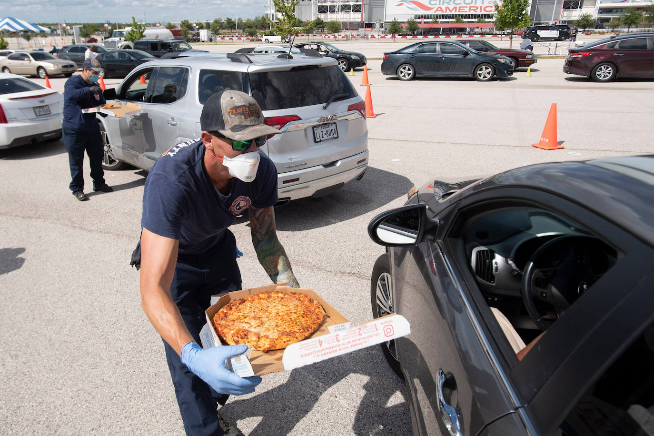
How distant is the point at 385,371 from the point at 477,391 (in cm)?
168

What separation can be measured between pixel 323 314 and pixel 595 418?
43.3 inches

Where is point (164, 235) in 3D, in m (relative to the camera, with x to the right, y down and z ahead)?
(-0.68, 0.08, 1.87)

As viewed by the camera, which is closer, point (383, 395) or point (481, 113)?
point (383, 395)

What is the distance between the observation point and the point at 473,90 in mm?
15375

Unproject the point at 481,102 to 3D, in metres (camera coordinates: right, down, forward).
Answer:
(4.56, -3.41, 13.09)

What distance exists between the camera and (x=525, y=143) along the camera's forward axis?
28.5 ft

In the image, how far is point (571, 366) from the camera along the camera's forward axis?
1.15m

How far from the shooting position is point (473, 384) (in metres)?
1.48

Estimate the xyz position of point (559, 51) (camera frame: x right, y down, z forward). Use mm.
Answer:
(17804, -12801, 34125)

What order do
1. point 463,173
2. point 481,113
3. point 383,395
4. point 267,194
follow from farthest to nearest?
point 481,113, point 463,173, point 383,395, point 267,194

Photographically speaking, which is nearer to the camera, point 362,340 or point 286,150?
point 362,340

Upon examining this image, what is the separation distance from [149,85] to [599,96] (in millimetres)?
13172

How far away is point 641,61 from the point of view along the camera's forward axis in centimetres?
1579

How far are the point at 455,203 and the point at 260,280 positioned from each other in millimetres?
2501

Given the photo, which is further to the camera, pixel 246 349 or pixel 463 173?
pixel 463 173

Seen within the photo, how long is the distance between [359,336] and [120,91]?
20.9ft

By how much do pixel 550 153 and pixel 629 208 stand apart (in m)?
7.63

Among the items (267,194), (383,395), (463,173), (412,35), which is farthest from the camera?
(412,35)

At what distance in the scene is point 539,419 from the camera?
46.8 inches

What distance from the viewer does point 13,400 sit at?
2840 mm

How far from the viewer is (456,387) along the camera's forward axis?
5.15 ft

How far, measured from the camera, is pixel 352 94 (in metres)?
5.41
